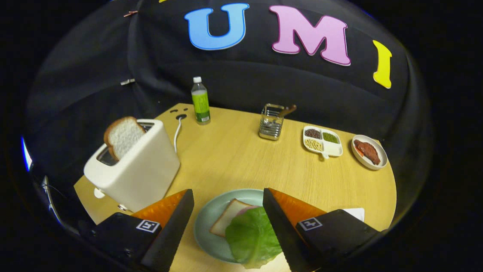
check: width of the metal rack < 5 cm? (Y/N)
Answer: N
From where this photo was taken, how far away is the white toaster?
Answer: about 21.0 cm
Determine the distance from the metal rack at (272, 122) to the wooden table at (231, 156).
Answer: about 18.8 cm
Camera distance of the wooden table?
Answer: about 43.0 cm
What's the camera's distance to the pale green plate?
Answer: about 22.8 cm
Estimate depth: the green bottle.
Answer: about 52.4 cm
